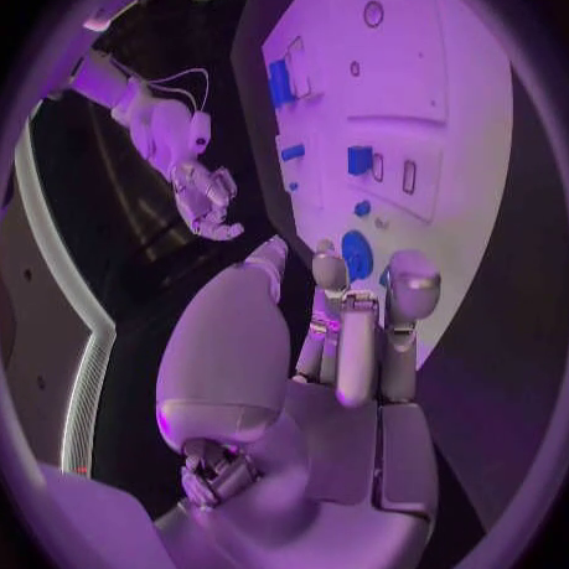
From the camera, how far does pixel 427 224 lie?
0.385 ft

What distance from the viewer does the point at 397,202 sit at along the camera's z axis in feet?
0.443

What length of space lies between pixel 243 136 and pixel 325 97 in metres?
0.546

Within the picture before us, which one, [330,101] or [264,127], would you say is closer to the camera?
[330,101]

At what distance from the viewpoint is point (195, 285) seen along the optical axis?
1156 millimetres

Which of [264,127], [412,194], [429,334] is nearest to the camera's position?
[412,194]

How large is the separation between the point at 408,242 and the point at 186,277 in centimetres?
146.3

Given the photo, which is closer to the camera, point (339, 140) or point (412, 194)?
point (412, 194)

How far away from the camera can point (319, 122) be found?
0.192 m

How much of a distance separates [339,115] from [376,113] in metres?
0.062

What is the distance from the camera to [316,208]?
30.3cm

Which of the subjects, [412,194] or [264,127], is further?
[264,127]

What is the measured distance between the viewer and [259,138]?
43.7cm

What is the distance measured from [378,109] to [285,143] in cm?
22.4

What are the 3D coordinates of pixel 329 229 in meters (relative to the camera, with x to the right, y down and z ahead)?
(0.082, -0.081, 0.295)

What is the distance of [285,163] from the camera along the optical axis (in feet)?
1.037

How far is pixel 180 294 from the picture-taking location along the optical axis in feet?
3.720

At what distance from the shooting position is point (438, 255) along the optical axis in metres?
0.116

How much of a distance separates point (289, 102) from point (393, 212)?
0.215 m

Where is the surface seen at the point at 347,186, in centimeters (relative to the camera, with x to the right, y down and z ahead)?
(8.5, -10.6, 20.1)

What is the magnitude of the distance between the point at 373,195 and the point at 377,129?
61mm

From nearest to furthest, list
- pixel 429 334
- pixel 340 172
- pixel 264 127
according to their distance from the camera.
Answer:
pixel 429 334, pixel 340 172, pixel 264 127

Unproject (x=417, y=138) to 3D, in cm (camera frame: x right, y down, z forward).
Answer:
(11.0, -9.8, 9.2)
